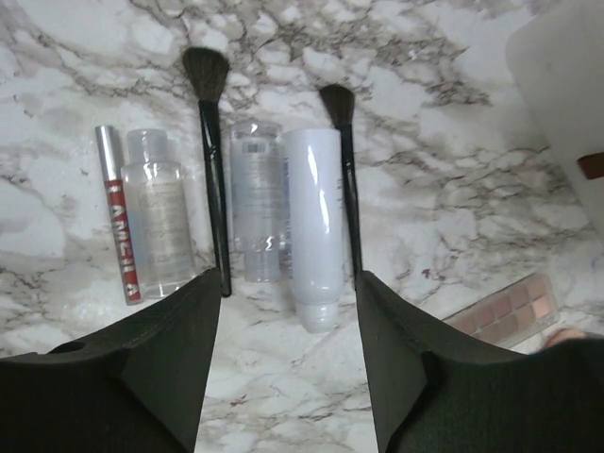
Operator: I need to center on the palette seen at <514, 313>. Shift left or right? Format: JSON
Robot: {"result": "right"}
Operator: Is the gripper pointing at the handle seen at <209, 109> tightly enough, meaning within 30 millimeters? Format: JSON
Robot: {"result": false}
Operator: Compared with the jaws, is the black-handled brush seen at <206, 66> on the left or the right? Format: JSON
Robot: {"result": "left"}
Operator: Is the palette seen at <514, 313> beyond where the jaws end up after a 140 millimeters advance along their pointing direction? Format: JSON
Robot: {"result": false}
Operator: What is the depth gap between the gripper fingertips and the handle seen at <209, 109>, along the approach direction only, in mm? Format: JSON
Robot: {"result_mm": 169}
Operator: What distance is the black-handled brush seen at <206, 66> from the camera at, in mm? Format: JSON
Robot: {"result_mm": 276}
